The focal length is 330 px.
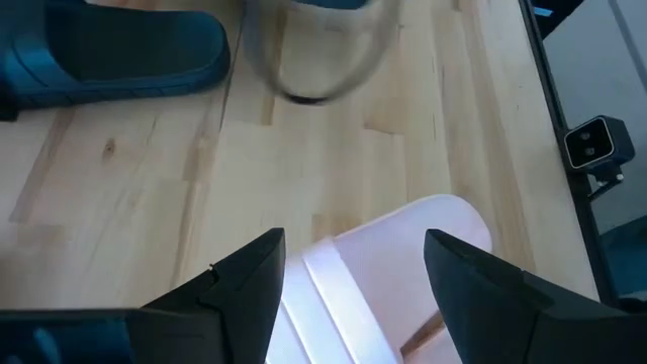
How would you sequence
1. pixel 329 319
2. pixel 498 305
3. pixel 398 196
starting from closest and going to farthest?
pixel 498 305, pixel 329 319, pixel 398 196

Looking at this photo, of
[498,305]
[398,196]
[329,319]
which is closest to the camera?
[498,305]

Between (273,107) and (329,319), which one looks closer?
(329,319)

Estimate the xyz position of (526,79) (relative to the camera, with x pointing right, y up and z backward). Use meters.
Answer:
(0.244, 0.129, -0.396)

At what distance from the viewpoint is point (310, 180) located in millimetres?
289

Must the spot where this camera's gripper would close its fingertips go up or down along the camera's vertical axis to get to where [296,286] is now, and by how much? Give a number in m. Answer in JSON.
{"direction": "down", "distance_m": 0.045}

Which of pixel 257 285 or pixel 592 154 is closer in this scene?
pixel 257 285

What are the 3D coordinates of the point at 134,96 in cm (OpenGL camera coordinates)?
(-16.3, 7.6, -27.6)

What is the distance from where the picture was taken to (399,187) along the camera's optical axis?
0.997 feet

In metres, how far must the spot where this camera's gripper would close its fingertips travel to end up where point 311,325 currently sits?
0.115

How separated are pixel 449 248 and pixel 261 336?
54 mm

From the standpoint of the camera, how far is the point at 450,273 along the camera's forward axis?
0.088m

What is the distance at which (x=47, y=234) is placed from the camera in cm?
23.3

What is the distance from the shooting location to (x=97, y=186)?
25.2 cm

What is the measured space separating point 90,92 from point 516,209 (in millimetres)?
393

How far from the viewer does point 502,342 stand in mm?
67

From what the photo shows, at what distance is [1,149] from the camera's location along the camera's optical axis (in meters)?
0.249

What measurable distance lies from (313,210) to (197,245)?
0.314ft

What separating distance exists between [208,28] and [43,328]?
308mm

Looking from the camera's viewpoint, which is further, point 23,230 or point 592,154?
point 592,154

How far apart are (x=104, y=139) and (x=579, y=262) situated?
44.5 cm

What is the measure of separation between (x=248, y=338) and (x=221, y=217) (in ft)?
0.660

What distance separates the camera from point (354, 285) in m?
0.206

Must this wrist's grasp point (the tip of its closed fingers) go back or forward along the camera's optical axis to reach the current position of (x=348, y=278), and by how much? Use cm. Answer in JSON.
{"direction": "forward", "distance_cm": 9.8}

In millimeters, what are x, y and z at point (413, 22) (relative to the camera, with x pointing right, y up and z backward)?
(106, 197, -395)

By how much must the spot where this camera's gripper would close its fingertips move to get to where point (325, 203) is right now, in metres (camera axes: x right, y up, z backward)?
(-0.011, 0.003, -0.174)

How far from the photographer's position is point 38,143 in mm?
256
